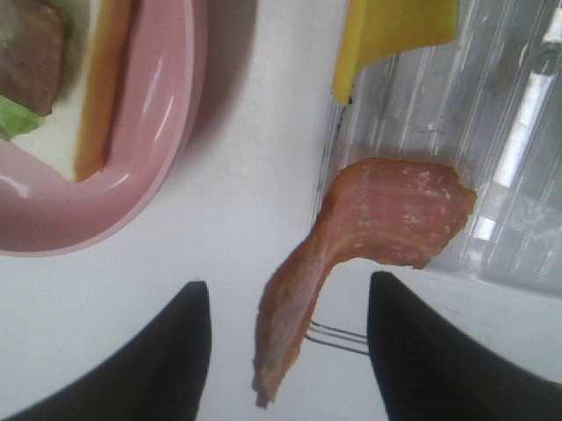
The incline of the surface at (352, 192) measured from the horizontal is 46 deg.
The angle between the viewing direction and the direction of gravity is 30 deg.
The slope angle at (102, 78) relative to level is 69 deg.
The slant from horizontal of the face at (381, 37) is 71 deg.
